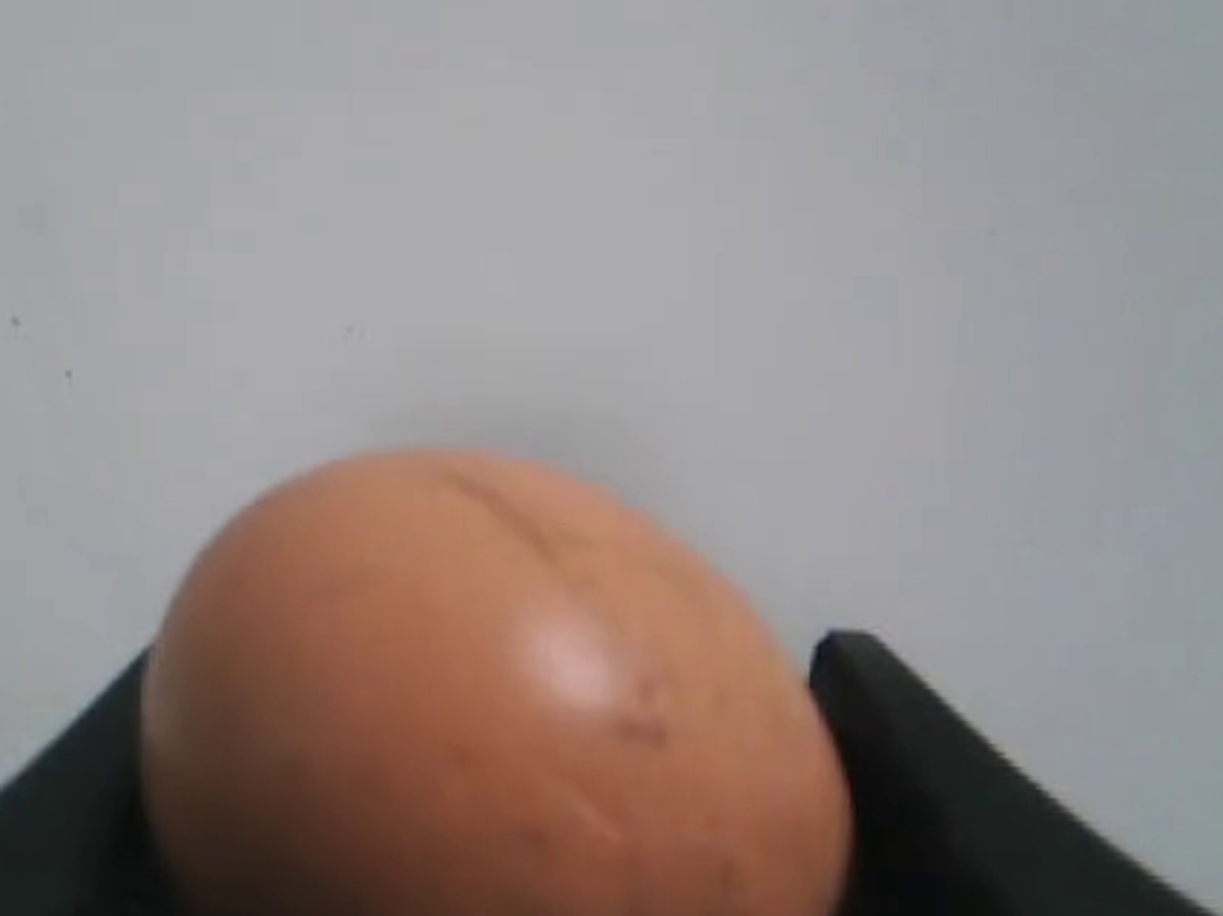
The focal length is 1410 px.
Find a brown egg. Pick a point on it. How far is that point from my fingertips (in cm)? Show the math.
Where the fingertips would meet: pixel (520, 728), depth ≈ 12.0 cm
Brown egg: pixel (503, 802), depth ≈ 8.1 cm
Ahead = object depth − fingertip depth = 8.1 − 12.0 = -3.9 cm
Right of the fingertips ≈ -0.1 cm
Down from the fingertips ≈ -0.6 cm
Straight-line distance = √(ahead² + right² + down²) = √((-3.9)² + (-0.1)² + (-0.6)²) = 3.9 cm
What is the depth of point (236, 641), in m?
0.089
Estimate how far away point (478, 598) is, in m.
0.086
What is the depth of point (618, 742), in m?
0.083
